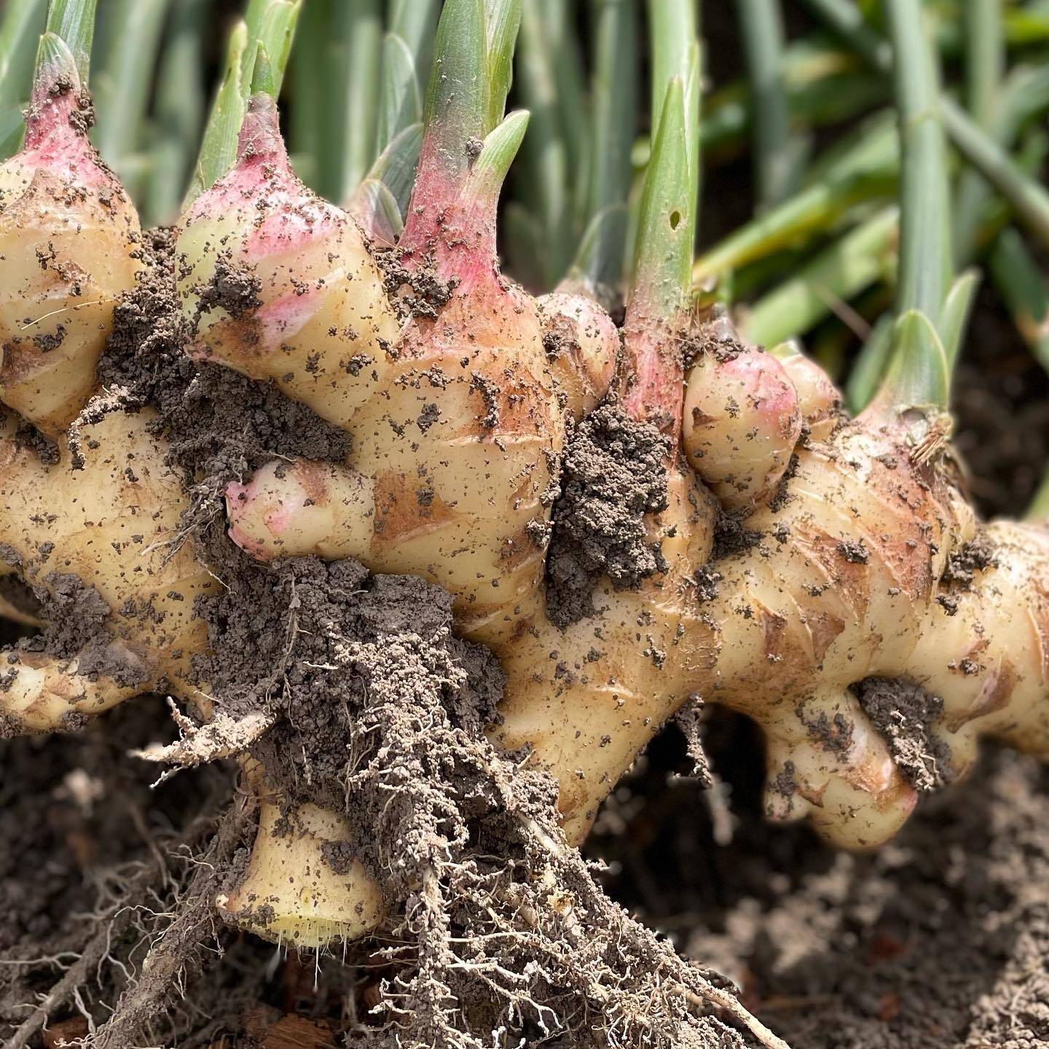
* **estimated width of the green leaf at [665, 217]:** 0.4 inches
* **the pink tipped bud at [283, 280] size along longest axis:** 2.0 inches
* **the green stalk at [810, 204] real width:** 0.4 inches
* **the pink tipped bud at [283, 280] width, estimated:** 1.2 inches
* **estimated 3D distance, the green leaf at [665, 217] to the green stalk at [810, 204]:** 3.7 inches
